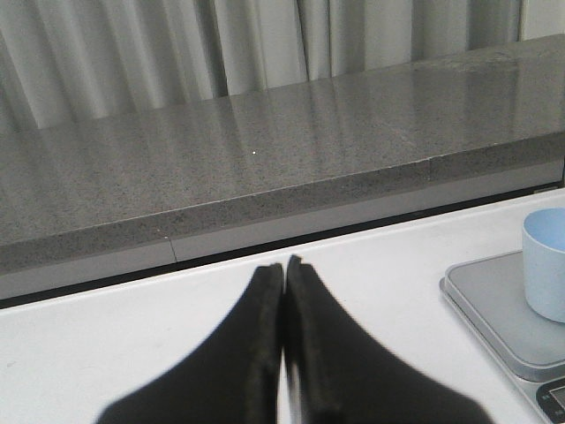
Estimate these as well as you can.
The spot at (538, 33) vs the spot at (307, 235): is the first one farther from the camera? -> yep
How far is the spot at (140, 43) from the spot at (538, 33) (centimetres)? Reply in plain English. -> Approximately 105.2 centimetres.
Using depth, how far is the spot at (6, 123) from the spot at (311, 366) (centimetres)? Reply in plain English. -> It comes to 125.8 centimetres.
